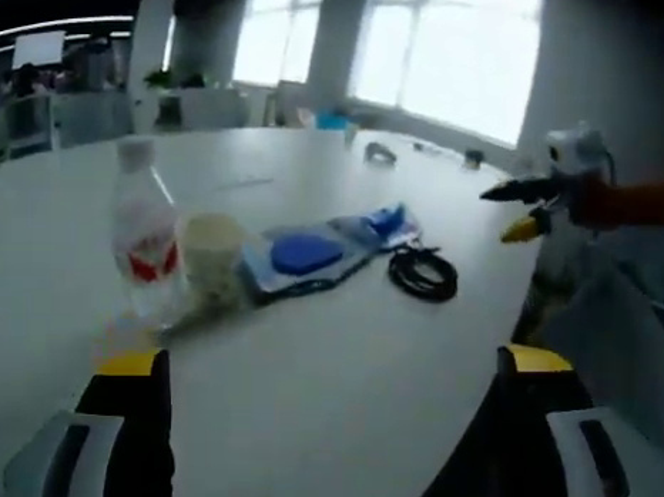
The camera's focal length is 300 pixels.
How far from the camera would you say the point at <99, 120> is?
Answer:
111.9 cm
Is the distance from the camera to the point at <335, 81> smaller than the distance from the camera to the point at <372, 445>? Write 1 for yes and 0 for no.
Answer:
0
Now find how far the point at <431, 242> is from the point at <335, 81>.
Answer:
287.8 cm
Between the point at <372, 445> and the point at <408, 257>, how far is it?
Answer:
30.0 cm
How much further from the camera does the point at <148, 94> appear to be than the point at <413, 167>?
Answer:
156.3 cm
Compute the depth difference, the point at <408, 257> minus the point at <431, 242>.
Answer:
-8.5 cm
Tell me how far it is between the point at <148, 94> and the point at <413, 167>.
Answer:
318.3 cm
